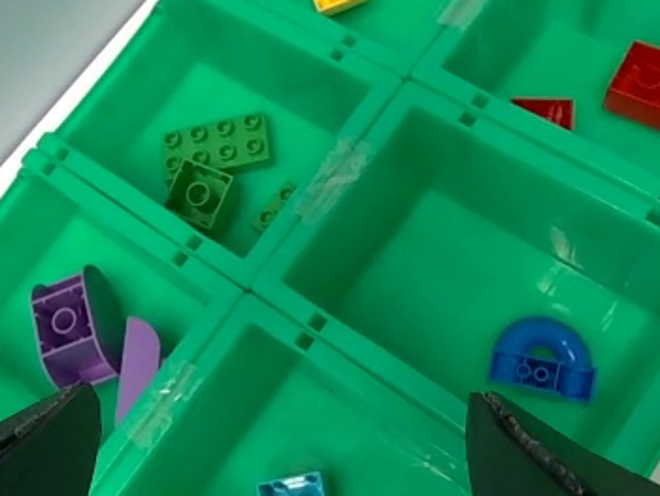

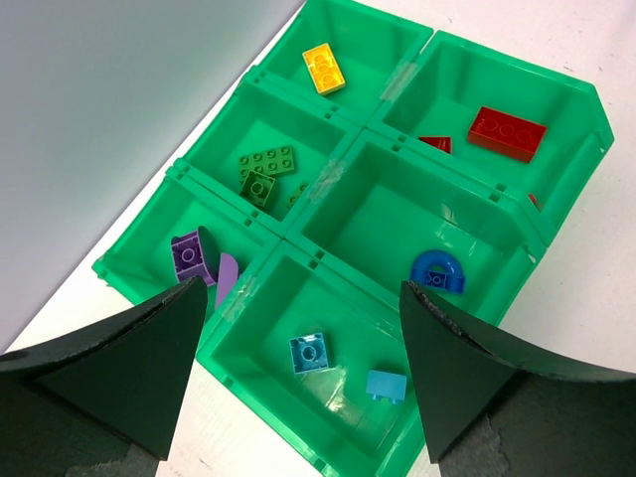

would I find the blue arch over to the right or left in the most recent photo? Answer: right
